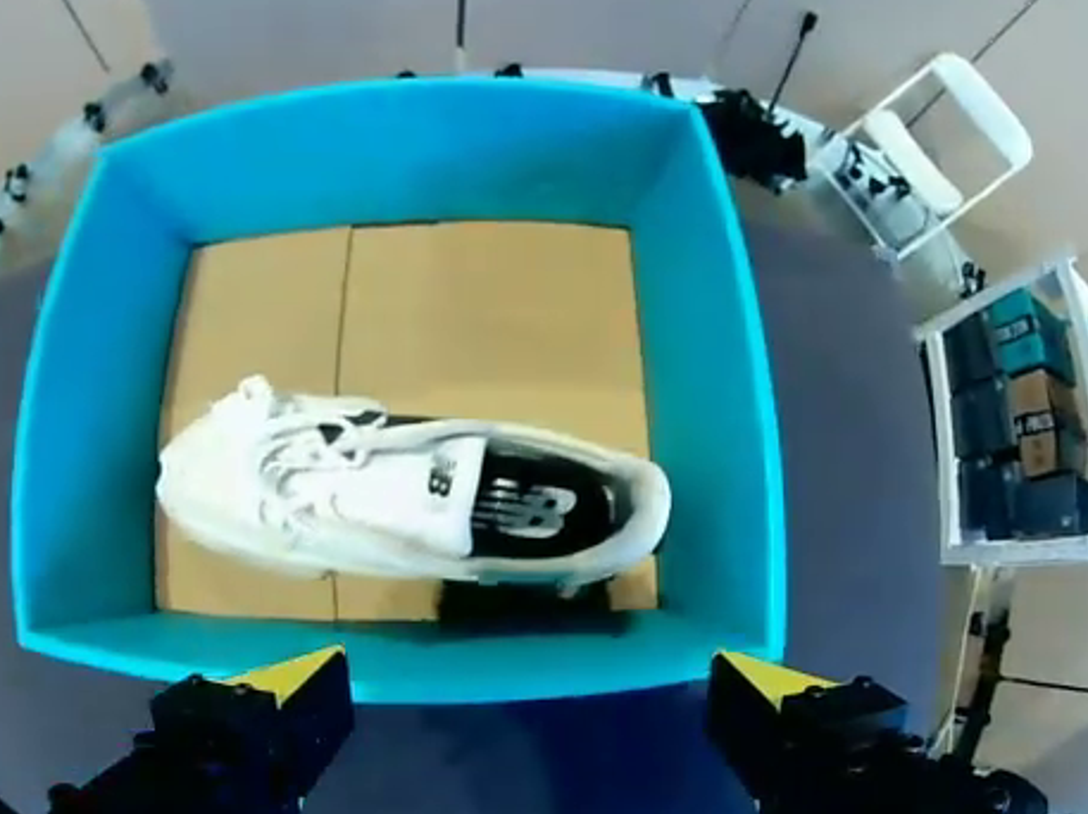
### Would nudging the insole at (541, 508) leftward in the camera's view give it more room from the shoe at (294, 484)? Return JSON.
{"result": "no"}

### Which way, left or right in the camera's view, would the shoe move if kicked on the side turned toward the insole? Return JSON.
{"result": "left"}

